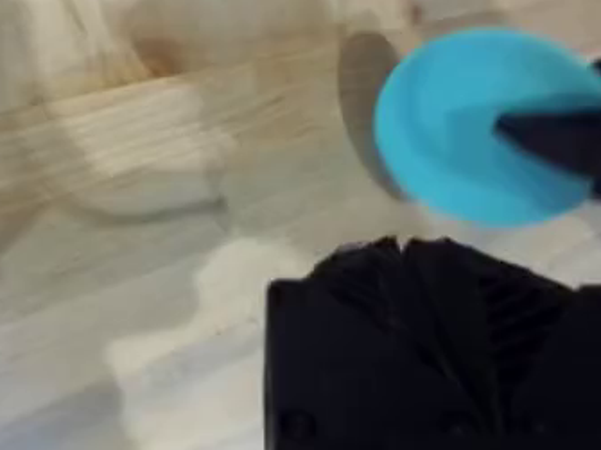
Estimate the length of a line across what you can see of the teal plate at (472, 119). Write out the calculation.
Physical size ≈ 9.6 cm
Opposite edges: (467, 219), (508, 30)
Size in the image = sqrt((508 - 467)^2 + (219 - 30)^2) = 193 px
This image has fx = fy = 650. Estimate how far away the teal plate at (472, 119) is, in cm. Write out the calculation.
Distance = focal length * physical size / size in the image = 650 * 9.6 / 193 = 32.3 cm
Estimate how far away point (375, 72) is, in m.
0.383
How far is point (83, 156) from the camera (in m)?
0.300
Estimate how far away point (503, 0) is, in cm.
42.9
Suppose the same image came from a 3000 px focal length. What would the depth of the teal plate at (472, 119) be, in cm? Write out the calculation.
Distance = focal length * physical size / size in the image = 3000 * 9.6 / 193 = 149.2 cm
